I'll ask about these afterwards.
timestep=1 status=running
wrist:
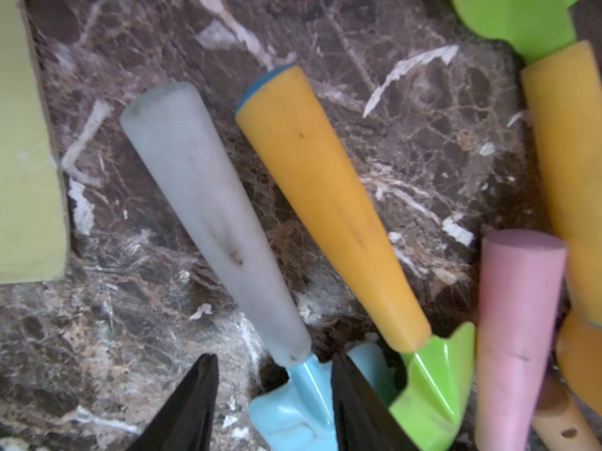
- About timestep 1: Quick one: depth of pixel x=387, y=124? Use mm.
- 106 mm
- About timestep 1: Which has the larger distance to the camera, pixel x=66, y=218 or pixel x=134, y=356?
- pixel x=134, y=356
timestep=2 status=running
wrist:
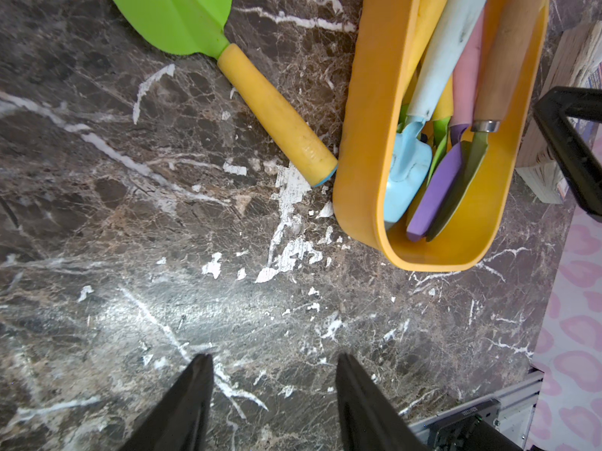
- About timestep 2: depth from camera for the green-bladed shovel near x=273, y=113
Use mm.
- 164 mm
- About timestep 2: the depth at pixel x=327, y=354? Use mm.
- 263 mm
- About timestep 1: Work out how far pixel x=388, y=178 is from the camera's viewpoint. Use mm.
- 111 mm
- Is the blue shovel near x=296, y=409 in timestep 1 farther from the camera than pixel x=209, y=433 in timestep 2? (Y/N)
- N
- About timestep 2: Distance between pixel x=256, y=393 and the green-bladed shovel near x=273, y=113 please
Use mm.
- 220 mm
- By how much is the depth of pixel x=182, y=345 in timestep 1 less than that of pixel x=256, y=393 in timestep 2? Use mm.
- 113 mm
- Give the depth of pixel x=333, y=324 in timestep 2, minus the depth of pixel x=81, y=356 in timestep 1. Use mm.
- 158 mm
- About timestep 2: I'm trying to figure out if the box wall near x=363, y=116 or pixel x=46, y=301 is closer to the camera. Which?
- pixel x=46, y=301
